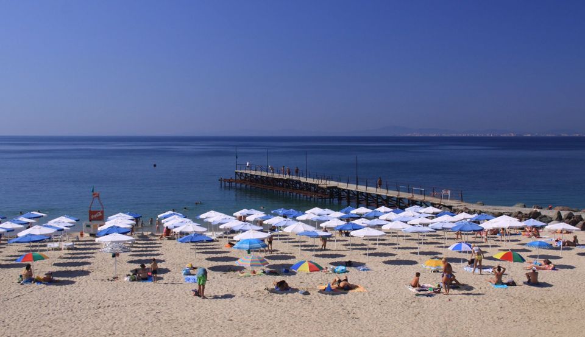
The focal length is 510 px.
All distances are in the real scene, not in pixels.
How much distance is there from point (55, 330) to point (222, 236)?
14126 mm

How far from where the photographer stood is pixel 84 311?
1380cm

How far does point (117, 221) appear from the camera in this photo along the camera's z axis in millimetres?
24359

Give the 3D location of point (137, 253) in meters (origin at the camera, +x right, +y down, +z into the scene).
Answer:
(-6.66, 3.68, 21.95)

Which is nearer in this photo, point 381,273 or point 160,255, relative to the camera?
point 381,273

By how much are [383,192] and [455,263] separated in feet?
82.7

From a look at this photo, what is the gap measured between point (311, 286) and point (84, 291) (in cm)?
706

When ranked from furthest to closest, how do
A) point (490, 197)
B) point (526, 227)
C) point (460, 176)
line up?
point (460, 176)
point (490, 197)
point (526, 227)

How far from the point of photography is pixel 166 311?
45.4ft

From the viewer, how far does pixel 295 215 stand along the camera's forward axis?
28.2 meters

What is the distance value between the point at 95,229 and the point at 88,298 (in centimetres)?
1417

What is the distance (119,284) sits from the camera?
1656cm

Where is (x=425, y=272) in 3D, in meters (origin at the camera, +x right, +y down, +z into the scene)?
(4.70, 3.69, 18.03)

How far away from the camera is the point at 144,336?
1205 centimetres

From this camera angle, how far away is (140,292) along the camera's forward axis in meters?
15.7

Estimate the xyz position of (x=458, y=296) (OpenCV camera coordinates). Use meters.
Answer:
(4.89, 3.78, 15.05)

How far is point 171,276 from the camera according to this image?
17.7 meters

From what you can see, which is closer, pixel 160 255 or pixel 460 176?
pixel 160 255

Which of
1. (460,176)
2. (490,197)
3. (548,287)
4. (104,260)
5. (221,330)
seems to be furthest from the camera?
(460,176)

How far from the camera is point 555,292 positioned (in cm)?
1544

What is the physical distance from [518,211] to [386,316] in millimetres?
23411

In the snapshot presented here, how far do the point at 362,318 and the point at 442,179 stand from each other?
5897 cm

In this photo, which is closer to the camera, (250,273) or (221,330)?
(221,330)
